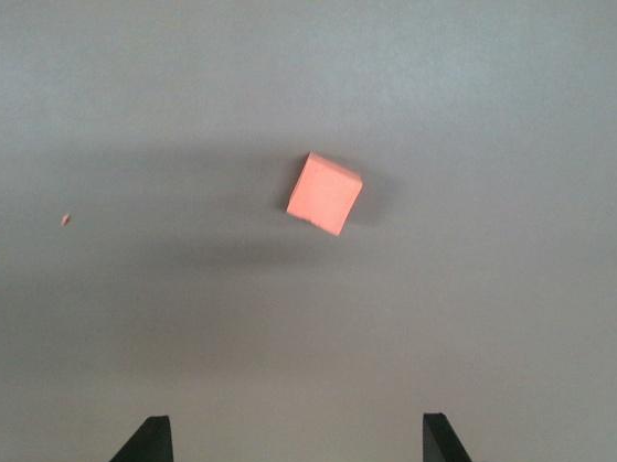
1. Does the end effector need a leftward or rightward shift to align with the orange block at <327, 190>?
right
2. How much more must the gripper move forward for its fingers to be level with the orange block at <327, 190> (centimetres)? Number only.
30.6
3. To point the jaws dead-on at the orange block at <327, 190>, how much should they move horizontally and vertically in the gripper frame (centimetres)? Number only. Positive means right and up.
(1.5, 10.6)
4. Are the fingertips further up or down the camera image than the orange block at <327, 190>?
down
